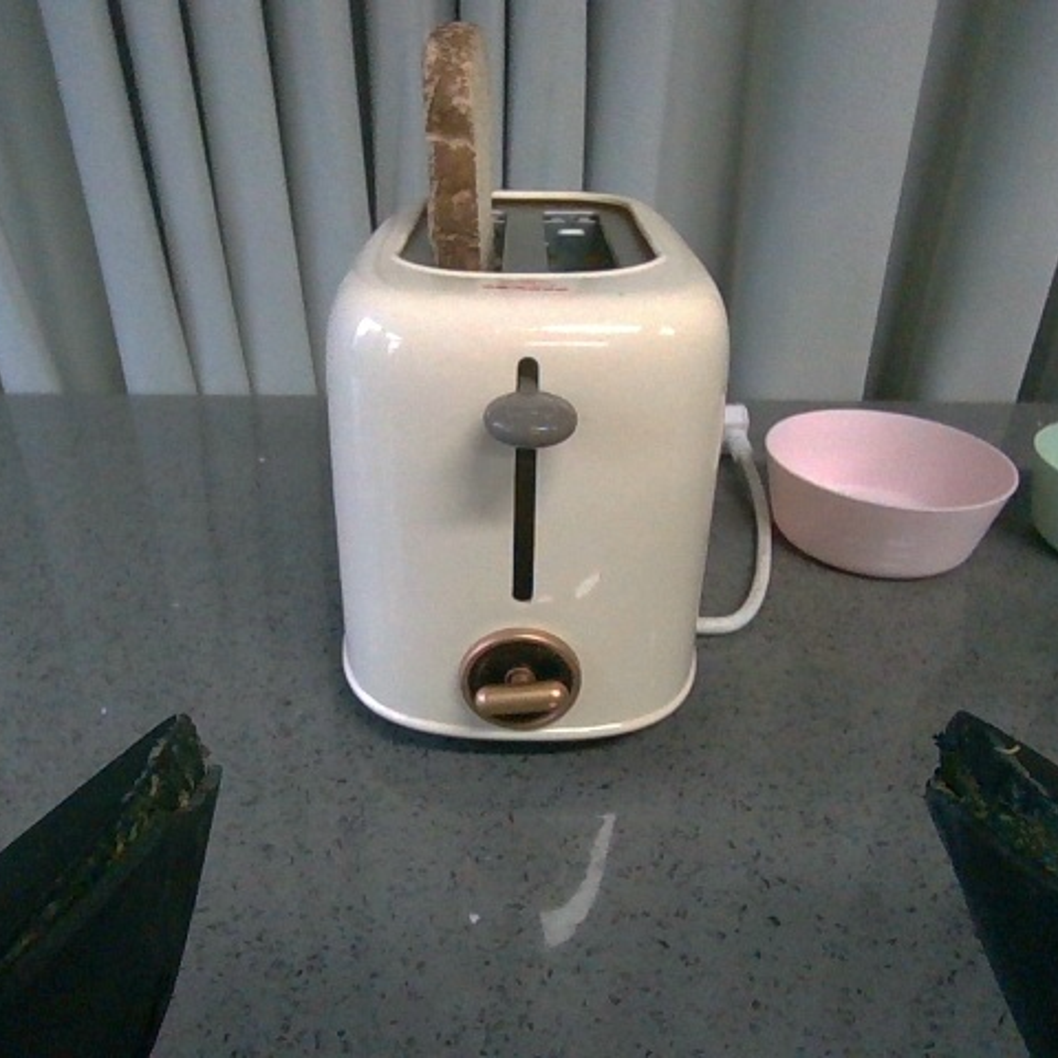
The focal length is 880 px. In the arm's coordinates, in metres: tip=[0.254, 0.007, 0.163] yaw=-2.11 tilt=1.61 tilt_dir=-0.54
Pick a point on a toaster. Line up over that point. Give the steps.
Toaster: at (525, 408)
Where the gripper would land: below the picture
Error right in the picture: about 0.004 m
Error up in the picture: about 0.134 m
Picture right, in the arm's axes = (cos(yaw), sin(yaw)) = (cos(-2.11), sin(-2.11)) = (-0.513, -0.858)
Picture up, in the arm's axes = (-sin(yaw), cos(yaw)) = (0.858, -0.513)
Move = error right * picture right + error up * picture up = 0.004 * (-0.513, -0.858) + 0.134 * (0.858, -0.513) = (0.113, -0.072) m
Target = tip + move = (0.254, 0.007) + (0.113, -0.072) = (0.367, -0.065) m
Length of the move = sqrt(0.113^2 + (-0.072)^2) = 0.134 m
Lined up before the move (within 0.02 m)? 0.134 >= 0.02, so no
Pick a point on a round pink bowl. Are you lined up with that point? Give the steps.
Round pink bowl: at (898, 523)
Where the gripper would land: below the picture
Error right in the picture: about 0.181 m
Error up in the picture: about 0.268 m
Picture right, in the arm's axes = (cos(yaw), sin(yaw)) = (cos(-2.11), sin(-2.11)) = (-0.513, -0.858)
Picture up, in the arm's axes = (-sin(yaw), cos(yaw)) = (0.858, -0.513)
Move = error right * picture right + error up * picture up = 0.181 * (-0.513, -0.858) + 0.268 * (0.858, -0.513) = (0.137, -0.293) m
Target = tip + move = (0.254, 0.007) + (0.137, -0.293) = (0.391, -0.286) m
Length of the move = sqrt(0.137^2 + (-0.293)^2) = 0.323 m
Lined up (within 0.02 m)? 0.323 >= 0.02, so no
